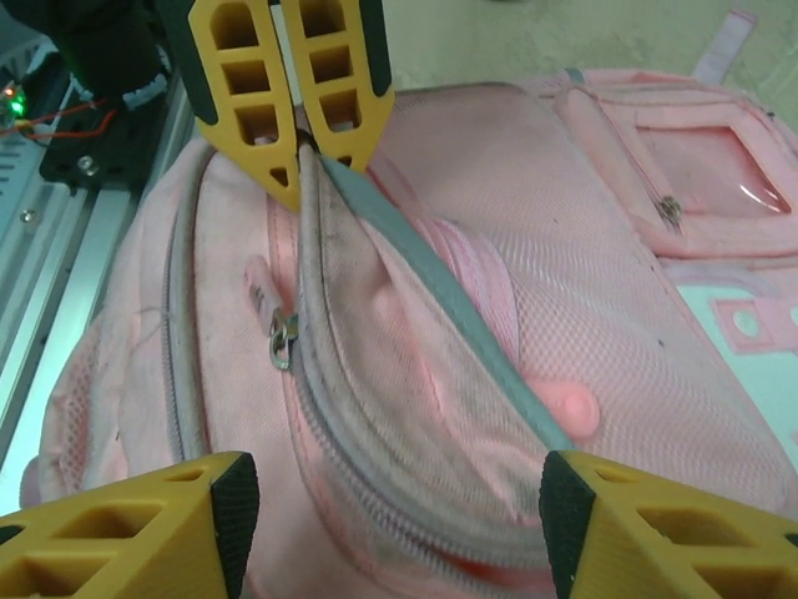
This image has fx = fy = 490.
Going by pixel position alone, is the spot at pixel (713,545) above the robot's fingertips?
No.
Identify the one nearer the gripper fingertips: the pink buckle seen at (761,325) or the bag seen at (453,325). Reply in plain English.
Pretty sure it's the bag.
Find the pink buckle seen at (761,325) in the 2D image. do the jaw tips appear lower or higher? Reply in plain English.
In the 2D image, the jaw tips appear lower than the pink buckle seen at (761,325).
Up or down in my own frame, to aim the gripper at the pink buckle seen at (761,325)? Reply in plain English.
Go down.
